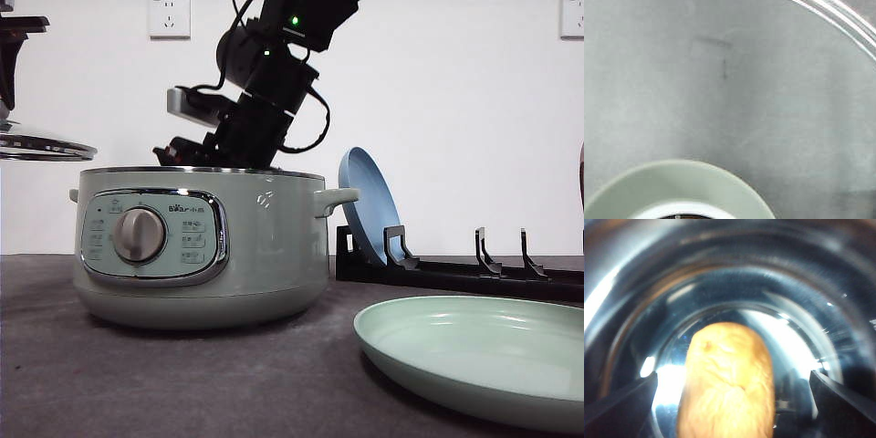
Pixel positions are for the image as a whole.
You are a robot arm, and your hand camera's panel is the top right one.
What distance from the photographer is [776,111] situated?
0.38 meters

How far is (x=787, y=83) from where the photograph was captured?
0.38m

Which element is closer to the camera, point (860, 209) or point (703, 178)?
point (703, 178)

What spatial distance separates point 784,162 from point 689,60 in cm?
10.9

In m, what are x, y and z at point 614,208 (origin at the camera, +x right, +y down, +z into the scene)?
(-0.034, 0.029, 0.133)

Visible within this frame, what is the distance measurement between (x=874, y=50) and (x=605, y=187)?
0.390ft

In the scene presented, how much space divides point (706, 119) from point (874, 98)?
0.437ft

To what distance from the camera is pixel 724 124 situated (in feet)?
1.20

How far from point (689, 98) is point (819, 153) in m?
0.11

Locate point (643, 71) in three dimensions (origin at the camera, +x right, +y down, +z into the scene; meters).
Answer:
(-0.068, -0.029, 0.365)

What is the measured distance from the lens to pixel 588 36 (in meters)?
0.36

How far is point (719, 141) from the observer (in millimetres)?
363

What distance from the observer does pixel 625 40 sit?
368 mm

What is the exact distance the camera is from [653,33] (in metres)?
0.37

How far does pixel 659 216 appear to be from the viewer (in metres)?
0.11

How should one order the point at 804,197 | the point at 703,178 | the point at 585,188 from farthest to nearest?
the point at 804,197, the point at 585,188, the point at 703,178

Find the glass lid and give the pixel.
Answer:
(656, 111)

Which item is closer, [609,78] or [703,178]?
[703,178]
